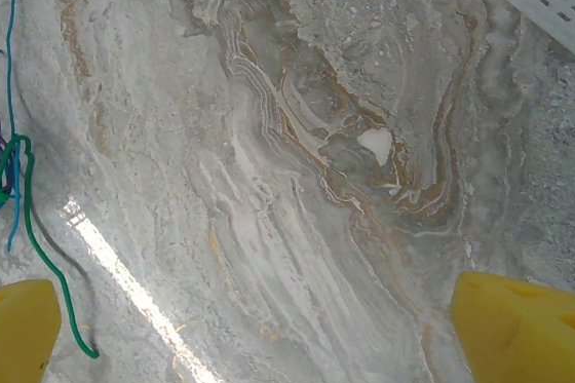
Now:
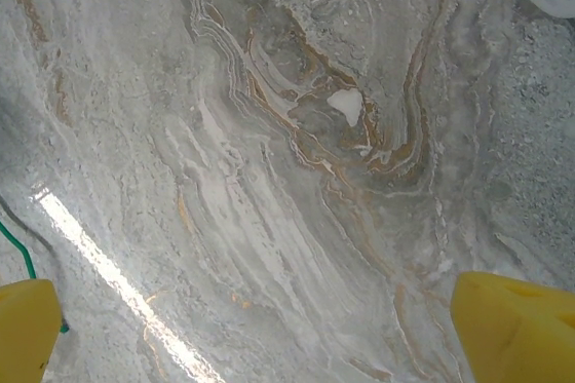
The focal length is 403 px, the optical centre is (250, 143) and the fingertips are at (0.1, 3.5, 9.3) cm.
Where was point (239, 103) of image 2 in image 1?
[271, 140]
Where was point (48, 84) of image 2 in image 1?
[90, 117]
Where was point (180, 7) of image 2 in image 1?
[216, 46]
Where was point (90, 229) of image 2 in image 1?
[125, 257]
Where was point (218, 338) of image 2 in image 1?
[245, 370]
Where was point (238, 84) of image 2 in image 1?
[270, 121]
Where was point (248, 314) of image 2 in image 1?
[276, 348]
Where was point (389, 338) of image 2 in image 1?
[416, 379]
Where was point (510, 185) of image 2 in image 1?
[542, 228]
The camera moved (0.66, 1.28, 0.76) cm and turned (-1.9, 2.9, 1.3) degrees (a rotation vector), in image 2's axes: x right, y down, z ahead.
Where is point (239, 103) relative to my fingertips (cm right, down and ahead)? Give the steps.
In image 1: (271, 140)
Lens distortion: small
Corrected for the turn = (271, 140) rotated by (1.9, -2.9, -1.3) degrees = (250, 126)
Parallax in y = 126 - 103 = 23 px
Pixels from centre = 126 - 143 = -17 px
Depth = (focal length * move down - pixels from centre * move ahead) / parallax = (403 * 1.28 - (-17) * 0.76) / 23 = (515.84 - (-12.92)) / 23 = 528.76 / 23 = 23.0 cm
Right of the camera = (x - centre x) * depth / focal length = (239 - 250) * 23.0 / 403 = -0.6 cm
Down from the camera = (y - centre y) * depth / focal length = (103 - 143) * 23.0 / 403 = -2.3 cm
From the fingertips = (right, down, depth) - fingertips = (-0.6, -2.3, 23.0) - (0.1, 3.5, 9.3) = (-0.7, -5.8, 13.7) cm
Between the fingers? no
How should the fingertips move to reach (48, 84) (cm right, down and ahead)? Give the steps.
In image 1: (90, 117)
Lens distortion: small
Corrected for the turn = (90, 117) rotated by (1.9, -2.9, -1.3) degrees = (65, 107)
Parallax in y = 107 - 84 = 23 px
Pixels from centre = 107 - 143 = -36 px
Depth = (focal length * move down - pixels from centre * move ahead) / parallax = (403 * 1.28 - (-36) * 0.76) / 23 = (515.84 - (-27.36)) / 23 = 543.2 / 23 = 23.6 cm
Right of the camera ≈ -12.0 cm
Down from the camera ≈ -3.5 cm
From the fingertips = (right, down, depth) - fingertips = (-12.0, -3.5, 23.6) - (0.1, 3.5, 9.3) = (-12.1, -7.0, 14.3) cm
Between the fingers? no
